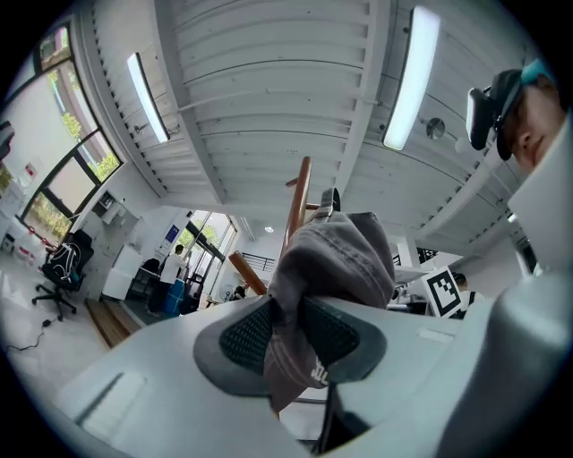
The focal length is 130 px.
1. what is distance of the coat rack near <297, 199> to the camera
No need to be exact.
~0.3 m.
2. How far away from the viewer does the spot at pixel <317, 187> sit? No need to be exact.
~1.9 m.
3. How far is the spot at pixel <204, 265> from where the picture was taken? No need to be exact.
~5.2 m.
4. What's the camera depth reading for the spot at pixel <280, 117>? No need to be exact.
~1.2 m.
5. How much farther from the viewer is the spot at pixel <316, 166> than the spot at pixel <277, 326>? No need to be exact.
~1.5 m.
6. Please report the distance between the lens and the spot at pixel <352, 179>. No need to be exact.
~1.7 m.
7. From the viewpoint of this shot, is the spot at pixel <199, 180> under 3 m away? Answer yes or no.
Yes.
